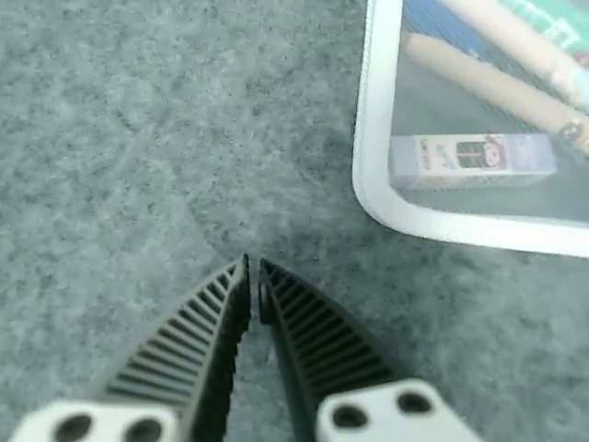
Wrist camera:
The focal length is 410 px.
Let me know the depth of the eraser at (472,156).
15.3 cm, roughly.
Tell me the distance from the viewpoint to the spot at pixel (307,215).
I'd estimate 15.0 cm.
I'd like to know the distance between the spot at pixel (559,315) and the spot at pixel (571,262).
Roughly 1.9 cm.
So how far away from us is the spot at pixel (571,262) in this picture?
About 14.8 cm.
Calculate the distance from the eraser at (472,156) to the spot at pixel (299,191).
I get 6.5 cm.
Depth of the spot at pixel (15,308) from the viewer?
It's about 14.2 cm away.
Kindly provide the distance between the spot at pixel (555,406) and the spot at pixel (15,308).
Best guess: 18.6 cm.
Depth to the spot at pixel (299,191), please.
It's 15.2 cm away.
